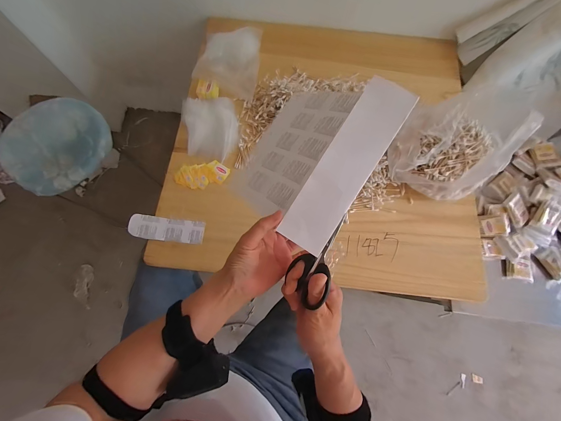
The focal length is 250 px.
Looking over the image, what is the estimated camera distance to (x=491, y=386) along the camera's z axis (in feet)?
2.970

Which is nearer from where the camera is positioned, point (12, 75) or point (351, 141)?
point (351, 141)

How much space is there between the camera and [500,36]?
0.668 metres

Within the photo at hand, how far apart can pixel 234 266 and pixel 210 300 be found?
5.3 centimetres

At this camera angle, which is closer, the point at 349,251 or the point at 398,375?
the point at 349,251

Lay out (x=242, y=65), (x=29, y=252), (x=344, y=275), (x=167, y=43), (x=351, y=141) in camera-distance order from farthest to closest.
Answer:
(x=167, y=43) > (x=29, y=252) > (x=242, y=65) > (x=344, y=275) > (x=351, y=141)

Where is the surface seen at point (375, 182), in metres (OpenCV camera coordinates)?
(0.222, -0.065, 0.586)

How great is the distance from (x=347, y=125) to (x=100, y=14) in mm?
1190

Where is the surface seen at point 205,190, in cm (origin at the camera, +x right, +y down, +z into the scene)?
(-18.4, -4.9, 61.4)

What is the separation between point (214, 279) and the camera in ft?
1.050

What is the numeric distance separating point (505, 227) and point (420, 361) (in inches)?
24.53

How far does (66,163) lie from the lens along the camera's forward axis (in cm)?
69.9

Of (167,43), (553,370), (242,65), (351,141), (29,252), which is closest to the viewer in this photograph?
(351,141)

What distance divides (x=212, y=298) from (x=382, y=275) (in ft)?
1.365

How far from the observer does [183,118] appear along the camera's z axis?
0.644 metres

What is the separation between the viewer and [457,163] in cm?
53.0

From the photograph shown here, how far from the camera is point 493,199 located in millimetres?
649

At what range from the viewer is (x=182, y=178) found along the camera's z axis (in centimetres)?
61.3

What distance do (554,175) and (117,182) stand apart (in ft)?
4.981

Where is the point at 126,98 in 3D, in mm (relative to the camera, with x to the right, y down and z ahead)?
(-698, -506, 1133)

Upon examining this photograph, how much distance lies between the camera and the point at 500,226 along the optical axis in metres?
0.607

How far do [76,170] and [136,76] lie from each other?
0.662 meters

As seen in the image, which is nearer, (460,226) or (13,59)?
(460,226)
